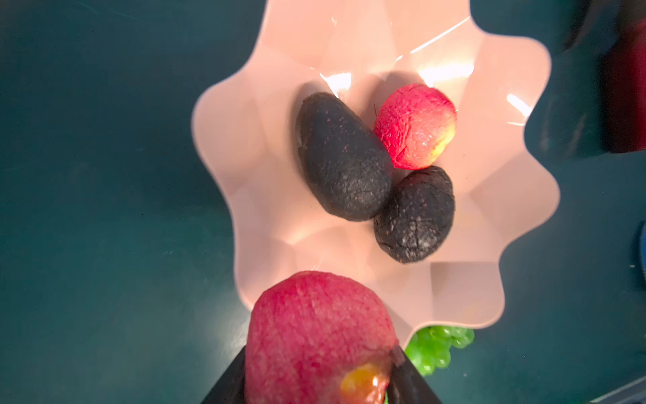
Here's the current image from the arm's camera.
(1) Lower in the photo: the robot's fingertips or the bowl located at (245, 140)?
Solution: the robot's fingertips
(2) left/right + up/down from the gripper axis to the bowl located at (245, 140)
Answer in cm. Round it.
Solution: left 5 / up 6
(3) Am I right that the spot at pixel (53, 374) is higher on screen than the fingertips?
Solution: no
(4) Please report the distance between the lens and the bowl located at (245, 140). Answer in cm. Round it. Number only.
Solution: 15
